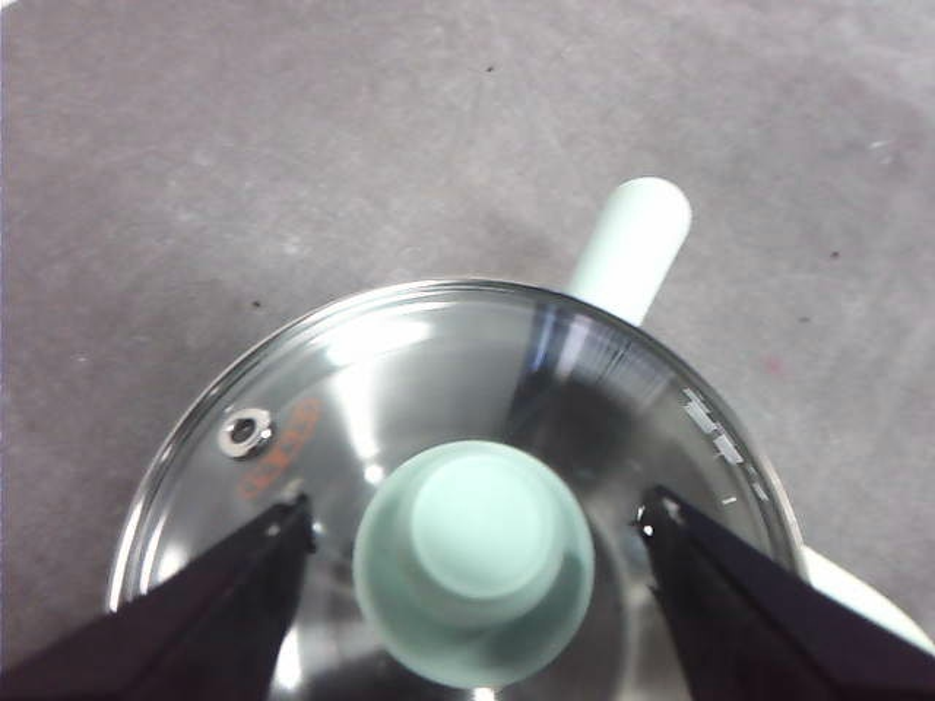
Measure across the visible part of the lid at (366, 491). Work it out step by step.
Physical size ≈ 15.5 cm
Opposite edges: (139, 491), (780, 491)
Size in pixels = 780 - 139 = 641 px
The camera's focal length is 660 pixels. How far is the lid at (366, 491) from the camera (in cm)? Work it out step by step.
Distance = focal length × physical size / size in pixels = 660 × 15.5 / 641 = 16.0 cm
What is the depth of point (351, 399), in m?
0.172
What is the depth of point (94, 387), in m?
0.321
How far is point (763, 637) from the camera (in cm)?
7.9
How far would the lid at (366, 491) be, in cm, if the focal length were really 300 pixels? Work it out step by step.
Distance = focal length × physical size / size in pixels = 300 × 15.5 / 641 = 7.3 cm
